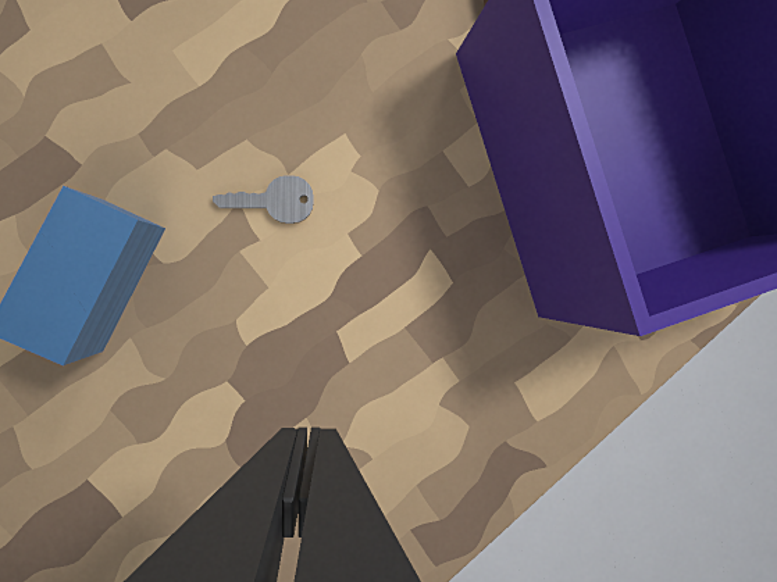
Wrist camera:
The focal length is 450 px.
required lateral move for the key: left
TCP aim correction toward the bin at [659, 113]: right 16.6 cm, then up 9.5 cm
sideways offset of the block at [75, 278] from fingertips: left 9.5 cm
left-right and up-down from the tool axis to the point at [181, 95]: left 7.0 cm, then up 10.1 cm
the bin camera range: 23.1 cm
Vertical direction from the gripper axis to the key in wrist view: up
the block at [75, 278] up/down from approach axis (gripper frame): up 2.6 cm
the block at [75, 278] forward distance from tips along the tool axis: 6.8 cm
